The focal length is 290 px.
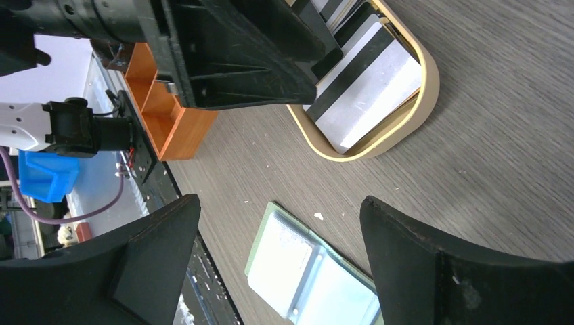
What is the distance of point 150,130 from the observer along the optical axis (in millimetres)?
419

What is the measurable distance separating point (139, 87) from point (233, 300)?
0.354 metres

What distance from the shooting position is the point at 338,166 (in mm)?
266

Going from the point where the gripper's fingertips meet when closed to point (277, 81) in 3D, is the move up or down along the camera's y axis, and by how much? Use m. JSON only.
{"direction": "up", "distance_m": 0.071}

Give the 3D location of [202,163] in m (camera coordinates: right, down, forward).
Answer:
(-0.114, -0.004, 0.416)

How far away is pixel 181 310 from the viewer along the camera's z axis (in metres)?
0.466

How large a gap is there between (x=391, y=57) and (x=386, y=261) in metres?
0.143

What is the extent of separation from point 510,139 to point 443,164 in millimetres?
42

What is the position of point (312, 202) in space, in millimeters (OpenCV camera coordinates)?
(28, 36, 288)

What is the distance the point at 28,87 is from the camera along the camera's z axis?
680 millimetres

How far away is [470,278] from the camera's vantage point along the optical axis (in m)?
0.062

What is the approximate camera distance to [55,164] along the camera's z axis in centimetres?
76.5

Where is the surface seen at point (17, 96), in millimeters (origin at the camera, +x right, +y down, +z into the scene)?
(-622, -163, 679)

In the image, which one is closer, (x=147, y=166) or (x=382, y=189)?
(x=382, y=189)

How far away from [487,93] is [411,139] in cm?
5.5

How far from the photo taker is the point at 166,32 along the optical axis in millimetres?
167

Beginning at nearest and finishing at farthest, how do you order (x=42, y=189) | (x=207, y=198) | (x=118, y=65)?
(x=207, y=198) → (x=118, y=65) → (x=42, y=189)

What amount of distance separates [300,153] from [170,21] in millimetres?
174

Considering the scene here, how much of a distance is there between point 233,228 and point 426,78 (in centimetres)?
28.3

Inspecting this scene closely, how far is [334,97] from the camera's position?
23.0cm

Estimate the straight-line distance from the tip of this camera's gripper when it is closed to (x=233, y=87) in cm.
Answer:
8.6

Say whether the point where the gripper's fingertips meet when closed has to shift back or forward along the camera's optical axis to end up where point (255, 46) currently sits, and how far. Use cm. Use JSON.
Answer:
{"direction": "forward", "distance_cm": 1.9}

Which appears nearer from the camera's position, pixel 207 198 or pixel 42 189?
pixel 207 198

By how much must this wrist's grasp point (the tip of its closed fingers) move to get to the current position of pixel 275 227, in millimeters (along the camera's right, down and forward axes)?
(-5, 46, 156)

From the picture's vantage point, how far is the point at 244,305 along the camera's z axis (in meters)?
0.367

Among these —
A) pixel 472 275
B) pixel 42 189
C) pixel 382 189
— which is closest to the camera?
pixel 472 275

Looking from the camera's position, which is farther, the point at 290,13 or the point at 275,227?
the point at 275,227
